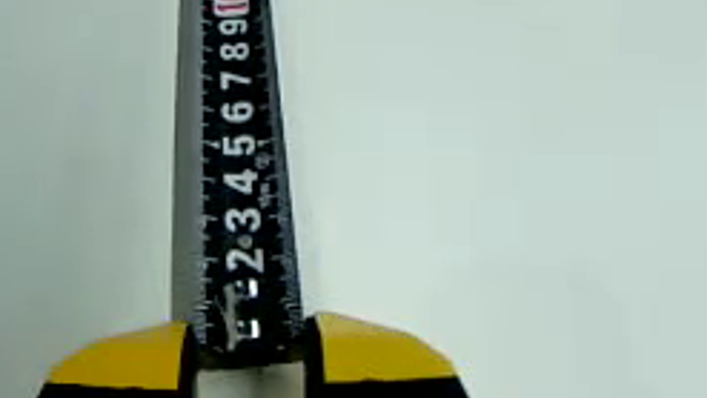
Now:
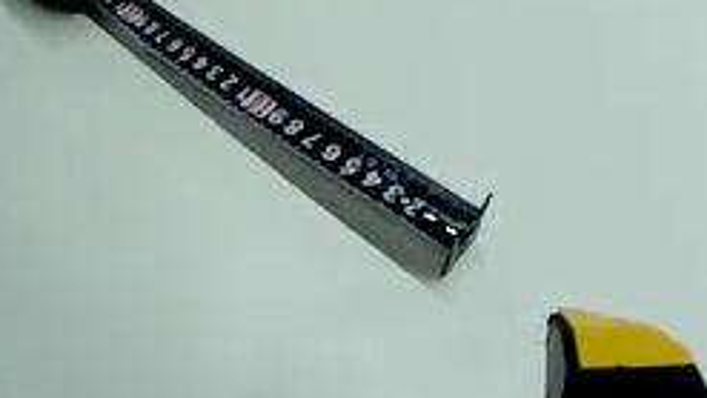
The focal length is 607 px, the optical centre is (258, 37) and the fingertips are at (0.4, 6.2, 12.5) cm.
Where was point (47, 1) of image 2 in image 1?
out of view
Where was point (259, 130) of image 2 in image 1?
[199, 29]
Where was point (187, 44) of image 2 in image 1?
out of view
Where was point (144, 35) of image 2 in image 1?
out of view
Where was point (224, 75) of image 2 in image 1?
out of view
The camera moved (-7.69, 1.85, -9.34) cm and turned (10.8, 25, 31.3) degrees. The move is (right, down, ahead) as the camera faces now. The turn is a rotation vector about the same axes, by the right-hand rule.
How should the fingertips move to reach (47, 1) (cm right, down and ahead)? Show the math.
Same point in image 1: out of view, so can't triangulate
Estimated depth ≈ 34.3 cm
Right of the camera ≈ -12.5 cm
Down from the camera ≈ -2.1 cm
Offset = (right, down, depth) − fingertips = (-12.5, -2.1, 34.3) − (0.4, 6.2, 12.5) = (-12.9, -8.3, 21.8) cm
Is that point where the fingertips would close? no
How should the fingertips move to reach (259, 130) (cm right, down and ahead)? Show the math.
Same point in image 1: (199, 29)
Lens distortion: small
With the camera's turn undone = (199, 29) rotated by (-10.8, -25, -31.3) degrees = (-50, 266)
Disparity in x = -50 − 259 = -309 px
Pixels from centre = -50 − 258 = -308 px
Depth = (focal length × move right − pixels from centre × move ahead) / disparity = (607 × (-7.69) − (-308) × (-9.34)) / (-309) = (-4667.83 − 2876.72) / (-309) = -7544.55 / (-309) = 24.4 cm
Right of the camera = (x − centre x) × depth / focal length = (259 − 258) × 24.4 / 607 = 0.0 cm
Down from the camera = (y − centre y) × depth / focal length = (130 − 37) × 24.4 / 607 = 3.7 cm
Offset = (right, down, depth) − fingertips = (0.0, 3.7, 24.4) − (0.4, 6.2, 12.5) = (-0.4, -2.5, 11.9) cm
Is that point where the fingertips would close? no
